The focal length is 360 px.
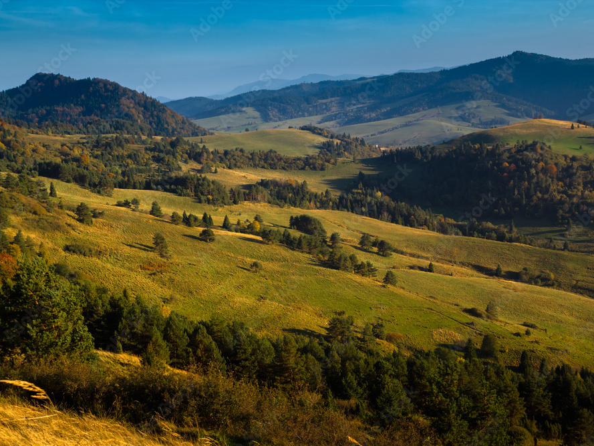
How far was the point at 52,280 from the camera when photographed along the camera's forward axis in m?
19.6

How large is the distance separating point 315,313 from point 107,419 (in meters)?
50.5

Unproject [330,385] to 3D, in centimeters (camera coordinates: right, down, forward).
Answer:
(297, 1444, 3227)

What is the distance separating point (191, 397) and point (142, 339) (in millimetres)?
15865

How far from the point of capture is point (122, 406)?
1538 centimetres

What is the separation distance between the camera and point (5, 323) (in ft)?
62.1

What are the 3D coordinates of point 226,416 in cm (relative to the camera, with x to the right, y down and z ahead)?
(-297, 810, 1523)

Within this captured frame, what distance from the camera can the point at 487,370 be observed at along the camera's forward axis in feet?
127

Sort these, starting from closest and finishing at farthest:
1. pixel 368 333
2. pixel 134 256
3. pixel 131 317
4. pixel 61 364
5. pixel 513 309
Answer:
pixel 61 364, pixel 131 317, pixel 368 333, pixel 134 256, pixel 513 309

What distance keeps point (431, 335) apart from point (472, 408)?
124 feet

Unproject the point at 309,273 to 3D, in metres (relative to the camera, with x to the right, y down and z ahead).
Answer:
(2.65, 11.08, 79.86)

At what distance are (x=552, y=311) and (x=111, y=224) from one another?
316ft

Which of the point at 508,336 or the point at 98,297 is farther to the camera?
the point at 508,336

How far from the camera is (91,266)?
56.2 m

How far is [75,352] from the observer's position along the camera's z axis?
2005 centimetres

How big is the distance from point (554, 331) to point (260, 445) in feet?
250

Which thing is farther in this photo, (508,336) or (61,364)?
(508,336)

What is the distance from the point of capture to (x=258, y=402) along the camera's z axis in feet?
58.3

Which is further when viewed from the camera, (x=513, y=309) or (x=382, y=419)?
(x=513, y=309)

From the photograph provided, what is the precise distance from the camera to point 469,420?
81.3ft

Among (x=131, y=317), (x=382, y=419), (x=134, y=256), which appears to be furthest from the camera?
(x=134, y=256)

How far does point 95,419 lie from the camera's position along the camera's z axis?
517 inches

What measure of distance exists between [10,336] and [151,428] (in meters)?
10.7
